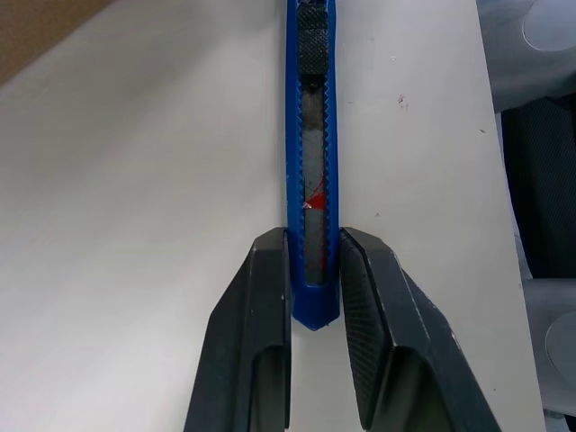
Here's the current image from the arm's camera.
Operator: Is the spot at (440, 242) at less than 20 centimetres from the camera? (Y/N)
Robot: Y
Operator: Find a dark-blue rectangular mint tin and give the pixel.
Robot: not in this picture
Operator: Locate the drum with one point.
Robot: no drum visible
